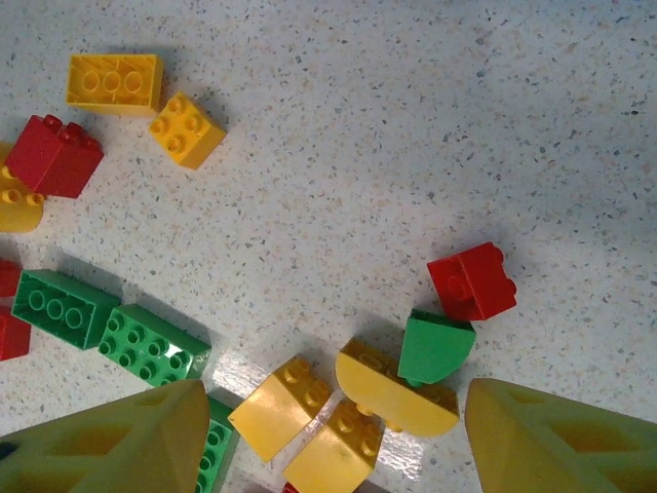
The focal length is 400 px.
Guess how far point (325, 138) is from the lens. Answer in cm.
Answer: 23.1 centimetres
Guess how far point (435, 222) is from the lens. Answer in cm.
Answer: 21.6 centimetres
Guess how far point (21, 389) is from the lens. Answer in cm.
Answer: 29.1 centimetres
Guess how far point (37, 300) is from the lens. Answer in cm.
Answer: 26.3 centimetres
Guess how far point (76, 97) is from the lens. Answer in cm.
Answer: 25.3 centimetres
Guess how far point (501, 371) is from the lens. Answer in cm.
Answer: 20.8 centimetres
